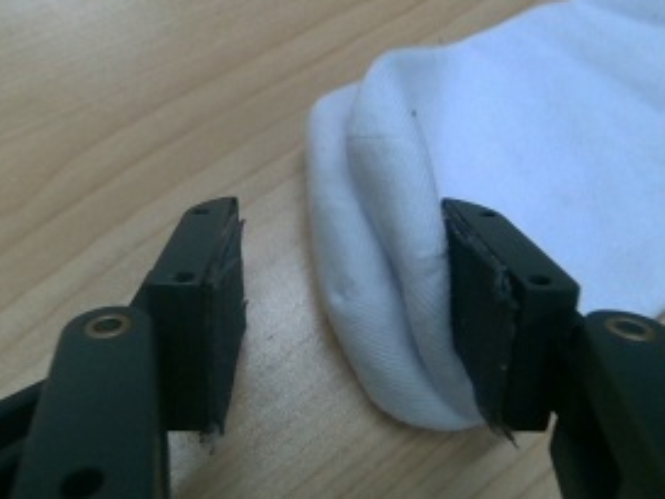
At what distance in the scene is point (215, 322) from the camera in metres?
0.077

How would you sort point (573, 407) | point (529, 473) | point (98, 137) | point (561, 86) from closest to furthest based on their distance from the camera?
point (573, 407) < point (529, 473) < point (98, 137) < point (561, 86)

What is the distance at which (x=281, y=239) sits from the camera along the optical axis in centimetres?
12.3

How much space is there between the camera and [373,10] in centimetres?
16.1

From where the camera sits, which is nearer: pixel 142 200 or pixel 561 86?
pixel 142 200

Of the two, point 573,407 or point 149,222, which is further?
point 149,222

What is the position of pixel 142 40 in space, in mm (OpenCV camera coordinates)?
(-53, -59, 146)

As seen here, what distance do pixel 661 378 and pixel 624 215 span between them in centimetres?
7.4

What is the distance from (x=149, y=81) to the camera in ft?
0.457

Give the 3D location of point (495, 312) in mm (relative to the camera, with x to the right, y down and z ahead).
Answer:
(24, 10, 81)

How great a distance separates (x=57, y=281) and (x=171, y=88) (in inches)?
2.33

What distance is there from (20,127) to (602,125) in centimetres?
15.1

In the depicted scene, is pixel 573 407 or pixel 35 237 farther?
pixel 35 237

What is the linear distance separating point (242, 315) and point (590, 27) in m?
0.141

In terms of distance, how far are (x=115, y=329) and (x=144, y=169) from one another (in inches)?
2.53

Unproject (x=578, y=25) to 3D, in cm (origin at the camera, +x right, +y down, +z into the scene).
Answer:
(7.6, -6.9, 16.7)

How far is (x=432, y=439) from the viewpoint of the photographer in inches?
4.22

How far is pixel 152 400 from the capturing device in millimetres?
59

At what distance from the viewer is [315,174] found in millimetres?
114

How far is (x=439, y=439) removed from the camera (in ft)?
0.352

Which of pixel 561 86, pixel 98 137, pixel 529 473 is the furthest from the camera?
pixel 561 86

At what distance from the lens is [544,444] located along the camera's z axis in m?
0.110
